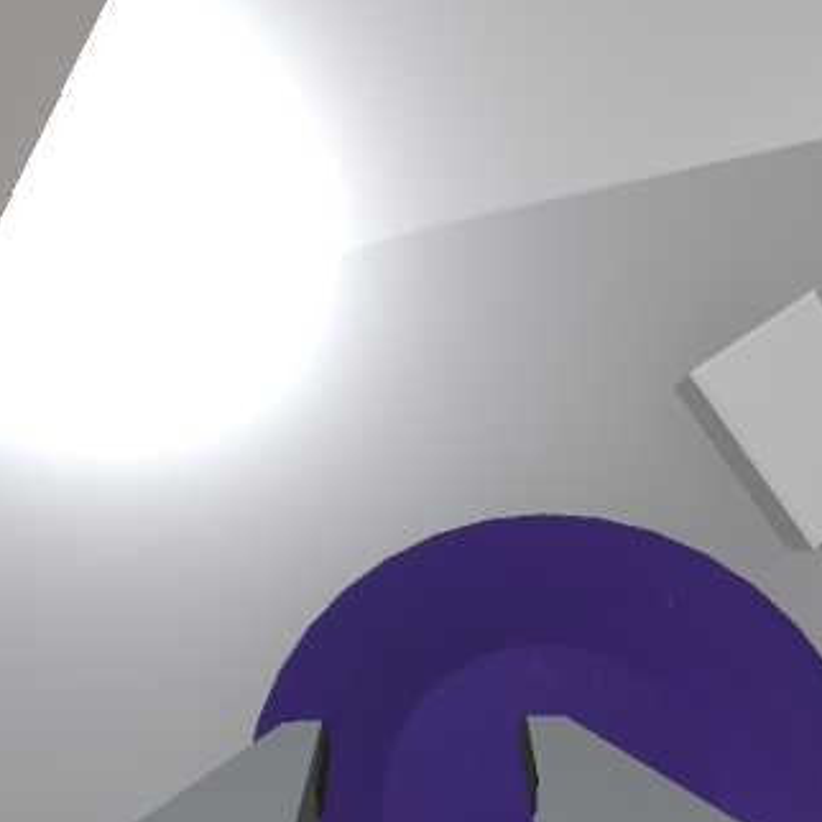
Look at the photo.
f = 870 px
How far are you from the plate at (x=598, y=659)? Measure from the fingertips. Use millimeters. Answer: 85 mm
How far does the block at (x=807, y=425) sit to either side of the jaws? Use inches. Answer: Right 3.5 in
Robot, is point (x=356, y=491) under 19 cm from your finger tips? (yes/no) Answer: Yes
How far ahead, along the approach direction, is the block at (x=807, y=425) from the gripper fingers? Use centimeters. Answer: 6.5 cm
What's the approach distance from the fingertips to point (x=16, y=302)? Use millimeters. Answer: 134 mm
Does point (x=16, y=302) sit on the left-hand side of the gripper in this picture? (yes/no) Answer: Yes
